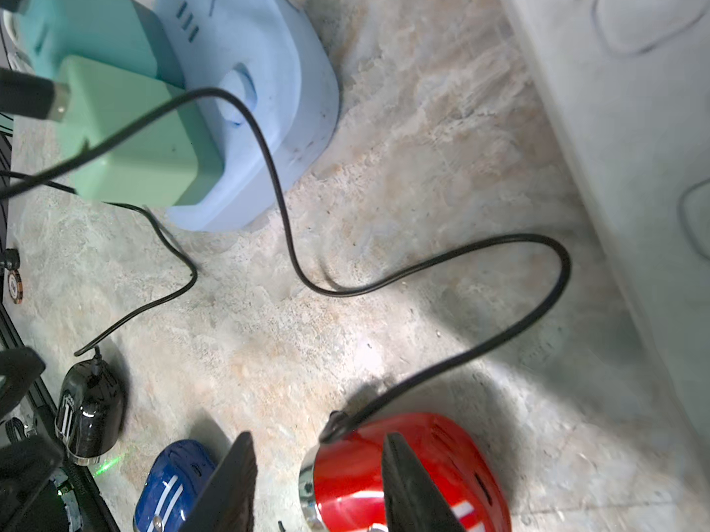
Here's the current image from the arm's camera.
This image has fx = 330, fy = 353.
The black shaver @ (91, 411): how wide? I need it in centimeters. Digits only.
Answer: 5.0
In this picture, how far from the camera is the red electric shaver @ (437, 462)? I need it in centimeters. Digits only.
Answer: 10.0
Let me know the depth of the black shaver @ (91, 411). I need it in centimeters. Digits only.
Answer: 25.0
